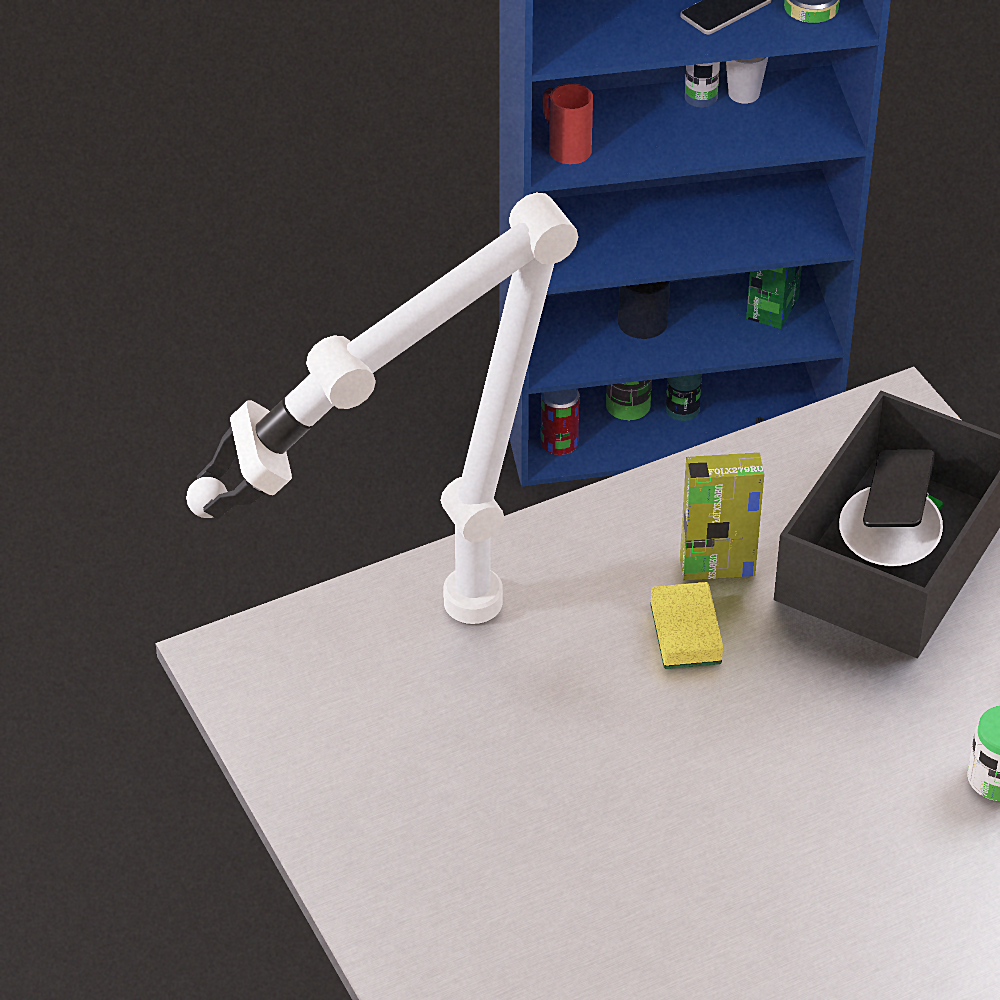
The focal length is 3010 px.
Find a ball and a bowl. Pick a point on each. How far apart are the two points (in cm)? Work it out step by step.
Ball: at (203, 494), depth ≈ 343.4 cm
Bowl: at (889, 539), depth ≈ 383.8 cm
Gap across the image ≈ 83.8 cm
Depth gap = 383.8 - 343.4 = 40.4 cm
Straight-line distance = √(gap across the image² + depth gap²) = √(83.8² + 40.4²) = 93.0 cm
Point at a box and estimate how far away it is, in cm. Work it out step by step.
Position in the image: (721, 516)
Edge pixels: (683, 513), (759, 518)
Size in pixels = √((759 - 683)² + (518 - 513)²) = 76 px
Physical size ≈ 9.8 cm
Depth = focal length × physical size / size in pixels = 3010 × 9.8 / 76 = 388.1 cm
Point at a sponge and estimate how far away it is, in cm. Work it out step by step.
Position in the image: (686, 625)
Edge pixels: (656, 631), (716, 619)
Size in pixels = √((716 - 656)² + (631 - 619)²) = 61 px
Physical size ≈ 7.9 cm
Depth = focal length × physical size / size in pixels = 3010 × 7.9 / 61 = 389.8 cm
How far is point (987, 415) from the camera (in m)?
5.35
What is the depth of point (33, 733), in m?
4.84
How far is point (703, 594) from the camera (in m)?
3.78
